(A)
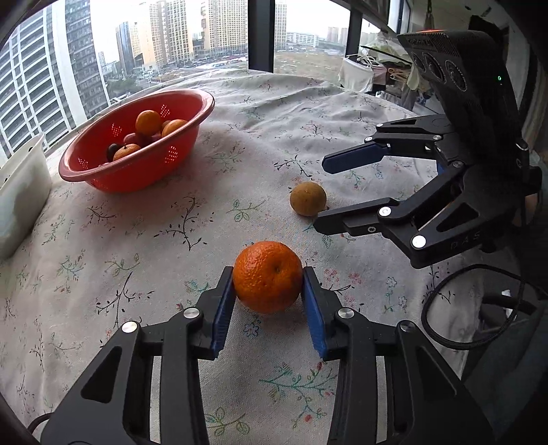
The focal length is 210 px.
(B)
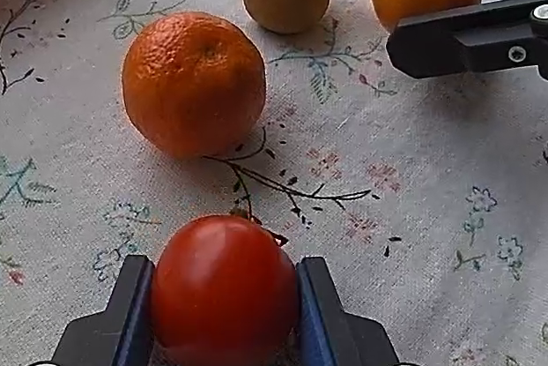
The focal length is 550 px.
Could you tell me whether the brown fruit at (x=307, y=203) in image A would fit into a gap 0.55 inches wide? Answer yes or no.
No.
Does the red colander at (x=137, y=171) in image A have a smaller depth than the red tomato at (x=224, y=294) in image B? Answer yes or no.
No.
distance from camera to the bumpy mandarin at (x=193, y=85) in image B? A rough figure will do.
6 inches.
